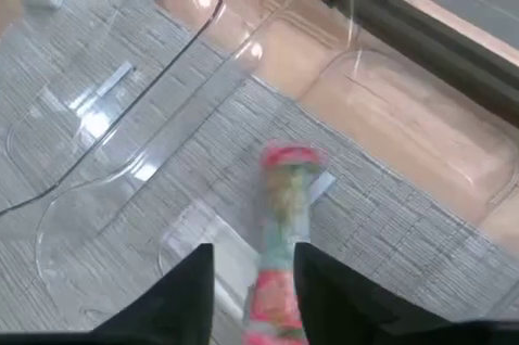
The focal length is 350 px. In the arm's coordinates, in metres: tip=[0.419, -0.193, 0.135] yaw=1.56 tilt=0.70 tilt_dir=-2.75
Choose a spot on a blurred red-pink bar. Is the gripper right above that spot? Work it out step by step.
Blurred red-pink bar: pixel (278, 260)
Where the gripper would land: (299, 278)
Gap right in the picture ≈ -0.012 m
Gap up in the picture ≈ 0.012 m
Picture right, in the arm's axes = (cos(yaw), sin(yaw)) = (cos(1.56), sin(1.56)) = (0.011, 1.000)
Picture up, in the arm's axes = (-sin(yaw), cos(yaw)) = (-1.000, 0.011)
Move = gap right · picture right + gap up · picture up = -0.012 · (0.011, 1.000) + 0.012 · (-1.000, 0.011) = (-0.012, -0.012) m
New position = tip + move = (0.419, -0.193) + (-0.012, -0.012) = (0.407, -0.205) m
Length of the move = √((-0.012)² + (-0.012)²) = 0.017 m
Lined up (within 0.02 m)? 0.017 < 0.02, so yes
